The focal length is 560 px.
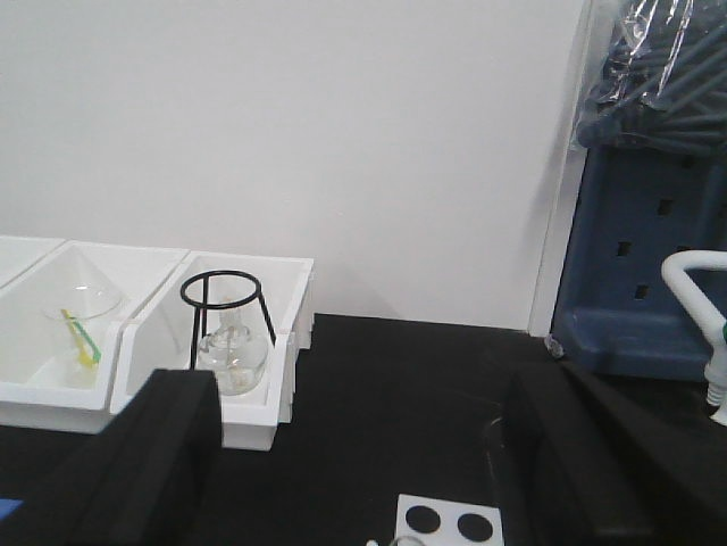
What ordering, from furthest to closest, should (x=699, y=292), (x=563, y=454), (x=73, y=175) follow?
(x=73, y=175), (x=699, y=292), (x=563, y=454)

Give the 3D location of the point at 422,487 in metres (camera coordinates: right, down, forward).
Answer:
(0.055, 0.211, 0.518)

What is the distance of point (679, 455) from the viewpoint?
0.08 m

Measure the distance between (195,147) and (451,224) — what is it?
1.107ft

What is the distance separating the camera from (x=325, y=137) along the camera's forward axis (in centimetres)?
68.8

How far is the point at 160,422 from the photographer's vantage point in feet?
0.30

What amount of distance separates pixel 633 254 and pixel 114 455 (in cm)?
70.7

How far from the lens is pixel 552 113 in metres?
0.66

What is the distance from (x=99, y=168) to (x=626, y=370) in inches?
27.25

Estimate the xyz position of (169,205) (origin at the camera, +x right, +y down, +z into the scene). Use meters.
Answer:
(-0.253, -0.068, 0.742)

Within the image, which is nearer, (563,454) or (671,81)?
(563,454)

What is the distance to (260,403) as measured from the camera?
1.988ft

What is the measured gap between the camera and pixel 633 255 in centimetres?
68.8

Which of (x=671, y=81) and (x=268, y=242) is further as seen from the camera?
(x=268, y=242)

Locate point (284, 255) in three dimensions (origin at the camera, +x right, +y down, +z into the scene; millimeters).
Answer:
(-105, -2, 760)

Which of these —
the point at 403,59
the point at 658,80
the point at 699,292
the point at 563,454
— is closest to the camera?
the point at 563,454

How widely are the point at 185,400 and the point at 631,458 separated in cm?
7.0

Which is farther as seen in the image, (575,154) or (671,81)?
(575,154)

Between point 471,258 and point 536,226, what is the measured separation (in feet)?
0.30

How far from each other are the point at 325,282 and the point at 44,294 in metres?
0.34

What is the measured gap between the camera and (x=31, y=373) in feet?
2.05

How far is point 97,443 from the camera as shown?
87 mm

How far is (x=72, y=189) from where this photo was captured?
2.443ft
